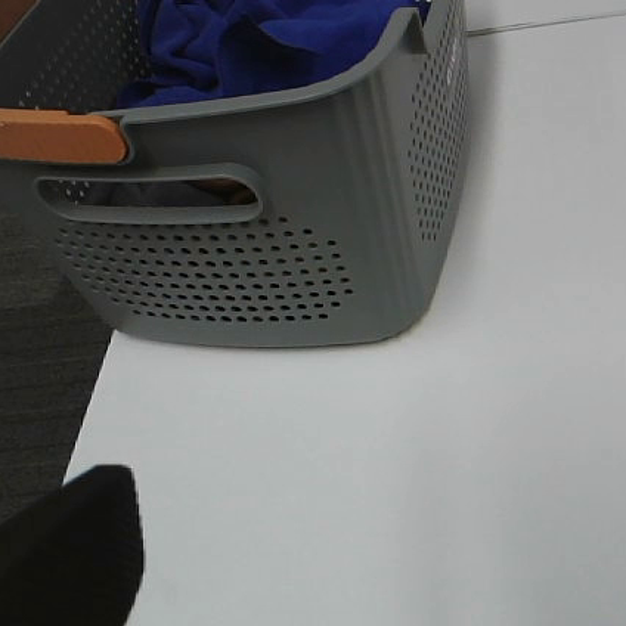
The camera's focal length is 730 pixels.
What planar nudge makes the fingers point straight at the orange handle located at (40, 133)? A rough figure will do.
0.17 meters left, 0.03 meters up
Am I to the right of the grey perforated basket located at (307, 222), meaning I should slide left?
yes
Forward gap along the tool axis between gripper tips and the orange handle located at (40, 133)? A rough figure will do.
0.24 meters
